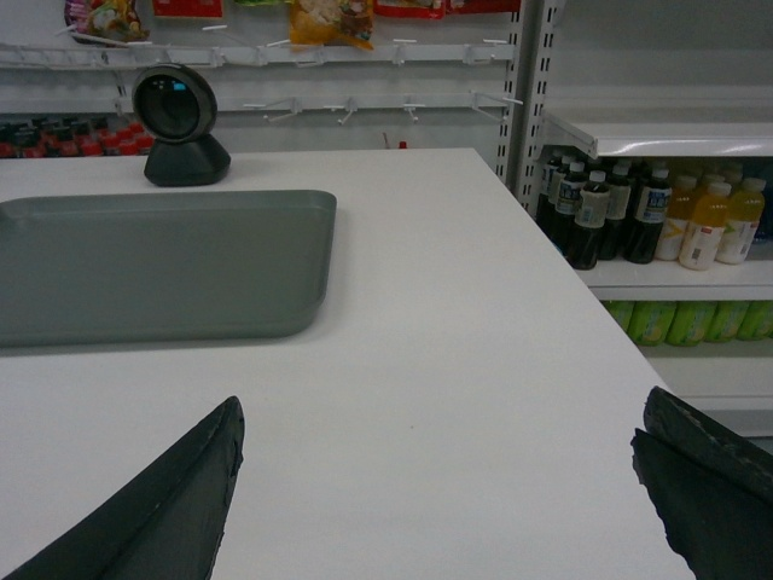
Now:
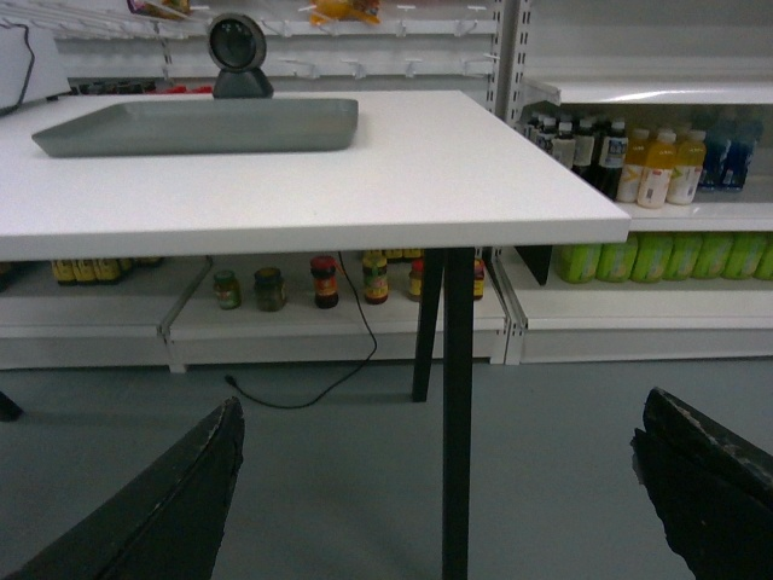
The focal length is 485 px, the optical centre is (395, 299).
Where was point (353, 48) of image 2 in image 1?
[341, 78]
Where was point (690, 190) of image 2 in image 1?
[743, 248]
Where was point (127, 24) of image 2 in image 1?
[69, 54]
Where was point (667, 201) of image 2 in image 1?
[715, 260]
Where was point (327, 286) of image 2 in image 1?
hidden
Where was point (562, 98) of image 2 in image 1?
[599, 150]
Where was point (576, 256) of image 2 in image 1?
hidden
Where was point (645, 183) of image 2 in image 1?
[690, 241]
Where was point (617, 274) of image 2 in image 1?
[651, 338]
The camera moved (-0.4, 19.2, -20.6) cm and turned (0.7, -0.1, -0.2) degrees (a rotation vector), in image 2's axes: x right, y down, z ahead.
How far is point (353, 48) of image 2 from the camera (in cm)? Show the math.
Same point in image 1: (341, 78)
Lens distortion: small
With the camera's turn undone = (341, 78) rotated by (-0.7, 0.1, 0.2) degrees = (343, 85)
Shift in y = 85 - 48 = 37 px
Pixels from centre = 85 - 299 = -214 px
Depth = (focal length * move down - pixels from centre * move ahead) / shift = (485 * 19.2 - (-214) * (-20.6)) / 37 = (9312 - 4408.4) / 37 = 4903.6 / 37 = 132.5 cm
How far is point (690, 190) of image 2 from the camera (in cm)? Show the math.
Same point in image 1: (743, 248)
Lens distortion: small
With the camera's turn undone = (743, 248) rotated by (-0.7, 0.1, 0.2) degrees = (744, 255)
Shift in y = 255 - 190 = 65 px
Pixels from centre = 255 - 299 = -44 px
Depth = (focal length * move down - pixels from centre * move ahead) / shift = (485 * 19.2 - (-44) * (-20.6)) / 65 = (9312 - 906.4) / 65 = 8405.6 / 65 = 129.3 cm
